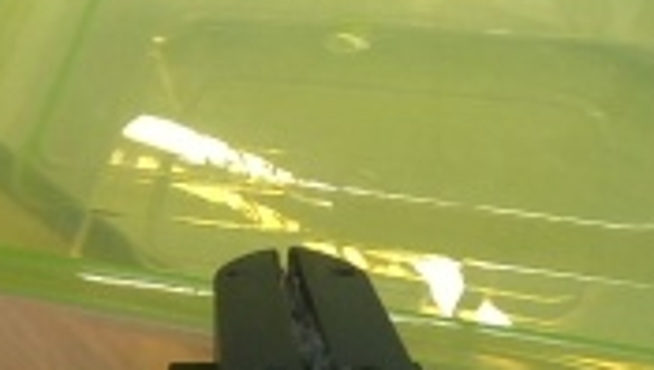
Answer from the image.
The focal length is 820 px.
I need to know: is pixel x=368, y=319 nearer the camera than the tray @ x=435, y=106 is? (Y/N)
Y.
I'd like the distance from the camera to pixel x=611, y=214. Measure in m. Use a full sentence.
The camera's distance to pixel x=611, y=214 comes out to 0.184 metres.
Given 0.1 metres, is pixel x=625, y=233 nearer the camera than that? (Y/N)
N.
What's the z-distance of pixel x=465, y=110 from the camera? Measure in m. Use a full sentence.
From the lens, pixel x=465, y=110 is about 0.201 metres away.
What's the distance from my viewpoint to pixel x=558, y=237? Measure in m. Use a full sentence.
Looking through the camera, pixel x=558, y=237 is about 0.183 metres away.
